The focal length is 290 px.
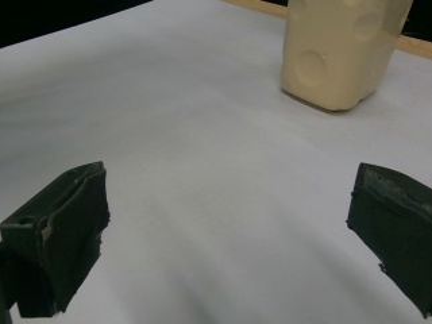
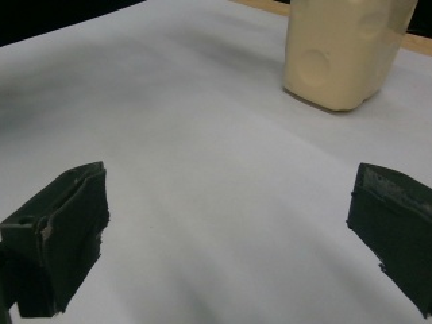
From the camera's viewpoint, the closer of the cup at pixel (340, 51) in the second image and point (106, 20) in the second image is the cup at pixel (340, 51) in the second image.
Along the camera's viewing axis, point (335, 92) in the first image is 27 centimetres out.
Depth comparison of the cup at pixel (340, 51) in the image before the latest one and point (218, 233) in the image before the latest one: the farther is the cup at pixel (340, 51) in the image before the latest one.
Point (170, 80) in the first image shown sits 35 centimetres from the camera.
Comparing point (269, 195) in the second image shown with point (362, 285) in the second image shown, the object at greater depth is point (269, 195) in the second image shown.
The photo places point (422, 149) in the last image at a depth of 25 centimetres.
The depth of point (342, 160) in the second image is 24 centimetres.
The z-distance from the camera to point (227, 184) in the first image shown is 23 centimetres.
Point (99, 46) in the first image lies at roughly 44 centimetres from the camera.
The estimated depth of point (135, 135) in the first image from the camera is 28 centimetres.
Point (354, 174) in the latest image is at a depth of 23 centimetres.
